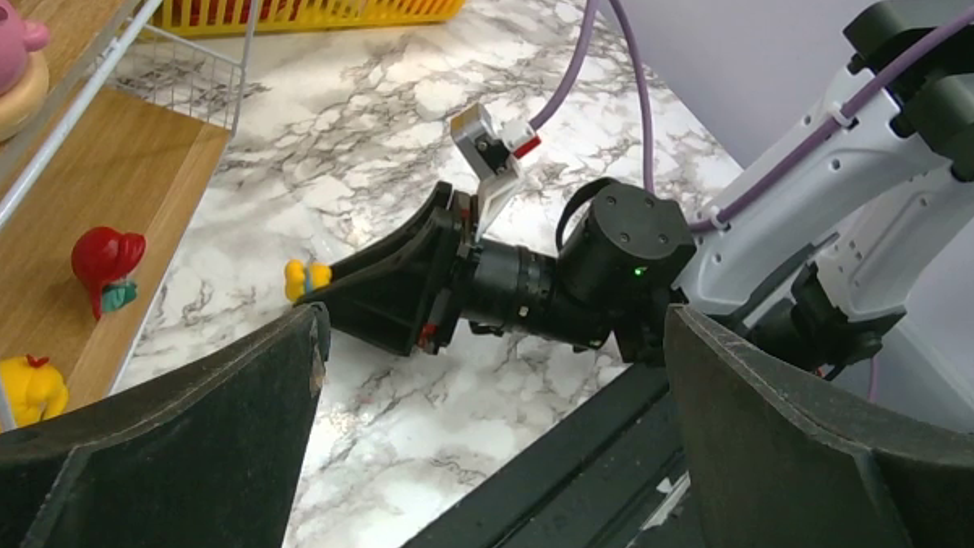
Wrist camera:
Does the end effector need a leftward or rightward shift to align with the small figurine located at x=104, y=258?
left
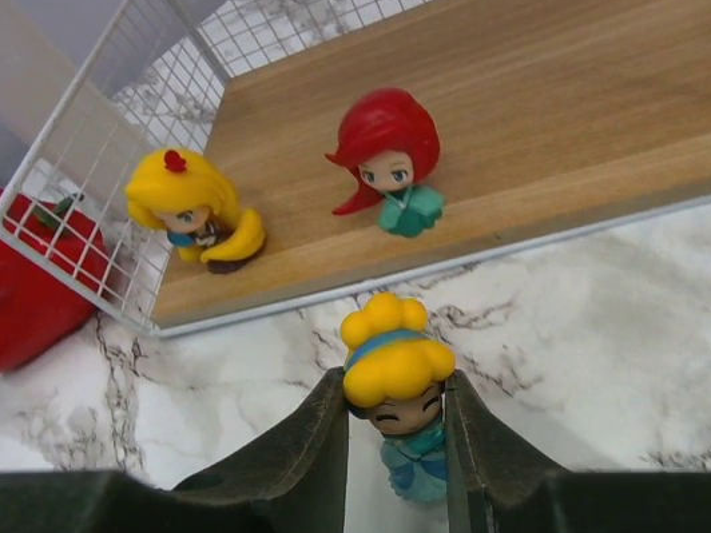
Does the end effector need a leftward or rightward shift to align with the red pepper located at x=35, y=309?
left
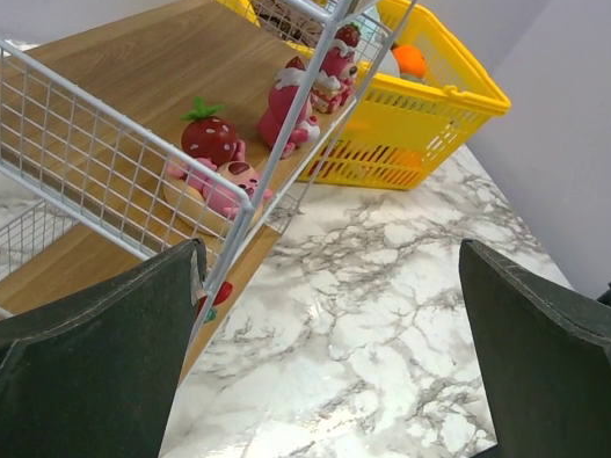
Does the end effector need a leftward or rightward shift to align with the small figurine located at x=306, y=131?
left
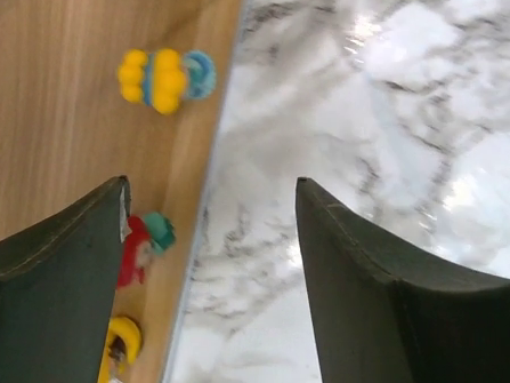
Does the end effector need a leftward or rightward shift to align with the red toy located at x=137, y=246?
left
